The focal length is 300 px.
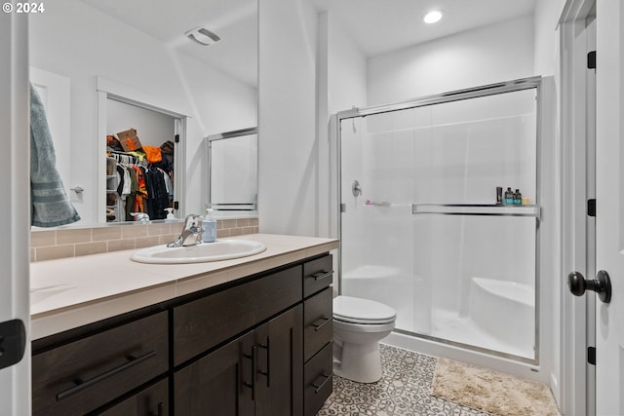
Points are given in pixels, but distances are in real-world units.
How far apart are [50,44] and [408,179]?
7.31 feet

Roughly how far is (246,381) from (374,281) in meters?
1.68

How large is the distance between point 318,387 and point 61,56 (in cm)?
168

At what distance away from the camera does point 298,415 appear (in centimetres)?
128

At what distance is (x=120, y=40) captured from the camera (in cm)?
121

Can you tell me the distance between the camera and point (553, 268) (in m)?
1.76

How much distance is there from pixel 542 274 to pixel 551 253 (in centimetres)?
14

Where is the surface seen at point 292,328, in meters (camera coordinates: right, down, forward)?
(-0.08, 0.49, 1.24)

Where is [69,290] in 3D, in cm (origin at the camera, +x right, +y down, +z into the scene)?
(-54, 19, 68)

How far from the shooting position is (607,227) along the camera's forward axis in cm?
66

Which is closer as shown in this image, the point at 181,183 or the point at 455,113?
the point at 181,183

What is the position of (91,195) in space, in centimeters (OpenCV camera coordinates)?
(-82, -5, 113)

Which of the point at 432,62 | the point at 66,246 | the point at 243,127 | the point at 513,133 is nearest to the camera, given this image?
the point at 66,246

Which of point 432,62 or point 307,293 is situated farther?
point 432,62

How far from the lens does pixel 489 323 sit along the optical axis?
2.19m

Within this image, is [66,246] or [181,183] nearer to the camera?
[66,246]

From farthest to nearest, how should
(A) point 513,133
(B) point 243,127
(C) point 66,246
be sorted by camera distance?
(A) point 513,133 > (B) point 243,127 > (C) point 66,246

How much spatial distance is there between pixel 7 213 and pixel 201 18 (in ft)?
5.20

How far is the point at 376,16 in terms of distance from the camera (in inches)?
96.7

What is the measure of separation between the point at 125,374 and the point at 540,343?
220cm

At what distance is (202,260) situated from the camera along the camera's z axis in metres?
0.97

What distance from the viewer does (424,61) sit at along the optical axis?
2.90 meters

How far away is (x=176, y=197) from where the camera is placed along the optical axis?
144 centimetres
